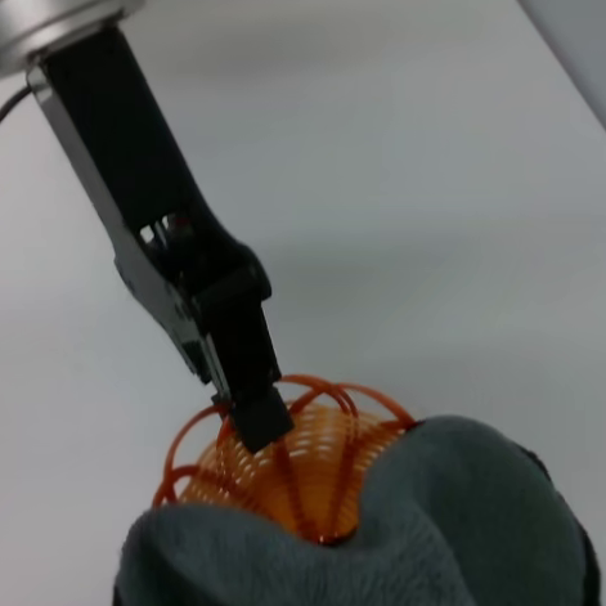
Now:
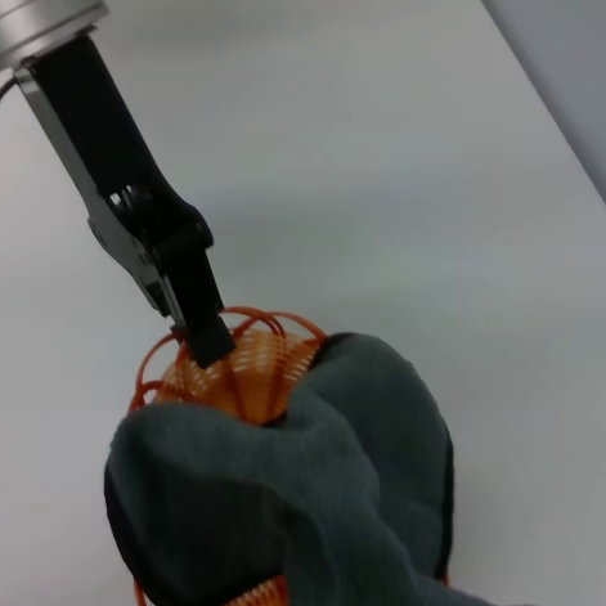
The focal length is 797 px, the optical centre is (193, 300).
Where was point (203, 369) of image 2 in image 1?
[251, 453]
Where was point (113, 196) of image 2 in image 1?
[145, 230]
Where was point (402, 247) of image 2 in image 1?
[479, 306]
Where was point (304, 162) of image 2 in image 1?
[365, 207]
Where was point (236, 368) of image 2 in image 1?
[292, 453]
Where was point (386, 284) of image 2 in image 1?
[461, 349]
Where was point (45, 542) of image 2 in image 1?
out of view
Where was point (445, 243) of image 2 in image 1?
[531, 303]
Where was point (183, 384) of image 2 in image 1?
[225, 469]
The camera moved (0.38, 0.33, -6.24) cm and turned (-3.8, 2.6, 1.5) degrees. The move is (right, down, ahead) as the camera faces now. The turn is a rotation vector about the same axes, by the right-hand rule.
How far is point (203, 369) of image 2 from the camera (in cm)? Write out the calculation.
In image 1: (251, 453)
Lens distortion: small
Corrected for the turn = (251, 453) rotated by (3.8, -2.6, -1.5) degrees = (218, 397)
Disparity in y = 397 - 369 = 28 px
Pixels from centre = 397 - 300 = 97 px
Depth = (focal length * move down - pixels from centre * move ahead) / disparity = (797 * 0.33 - 97 * (-6.24)) / 28 = (263.01 - (-605.28)) / 28 = 868.29 / 28 = 31.0 cm
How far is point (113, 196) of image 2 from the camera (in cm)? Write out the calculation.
In image 1: (145, 230)
Lens distortion: small
Corrected for the turn = (145, 230) rotated by (3.8, -2.6, -1.5) degrees = (105, 178)
Disparity in y = 178 - 196 = -18 px
Pixels from centre = 178 - 300 = -122 px
Depth = (focal length * move down - pixels from centre * move ahead) / disparity = (797 * 0.33 - (-122) * (-6.24)) / (-18) = (263.01 - 761.28) / (-18) = -498.27 / (-18) = 27.7 cm
